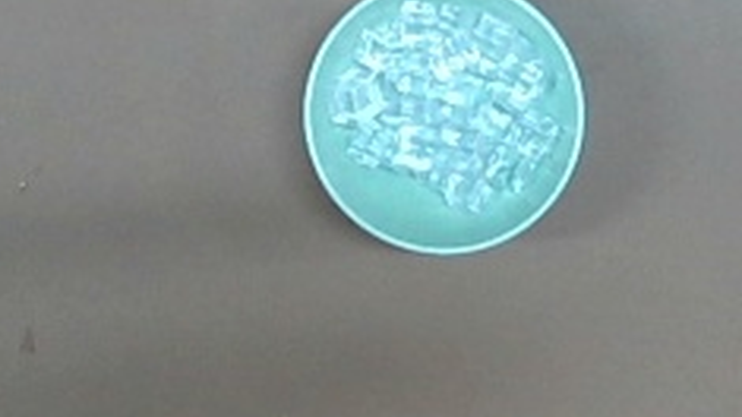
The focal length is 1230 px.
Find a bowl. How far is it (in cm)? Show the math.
Position in the image: (320, 118)
Endpoints: (304, 115), (585, 115)
Size in the image = 585 - 304 = 281 px
Actual size ~ 13.7 cm
Distance from the camera = focal length * actual size / size in the image = 1230 * 13.7 / 281 = 60.0 cm
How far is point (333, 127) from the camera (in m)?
0.608
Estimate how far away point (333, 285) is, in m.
0.652
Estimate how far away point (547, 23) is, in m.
0.586
